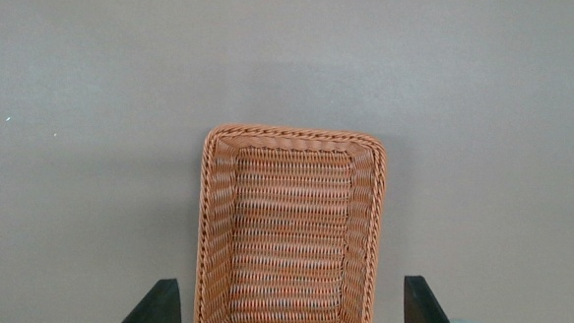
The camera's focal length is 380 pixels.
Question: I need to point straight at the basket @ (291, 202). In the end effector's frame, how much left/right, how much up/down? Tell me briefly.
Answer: Shift 2 cm to the left and 7 cm down.

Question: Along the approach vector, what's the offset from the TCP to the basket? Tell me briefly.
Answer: 40 cm or so.

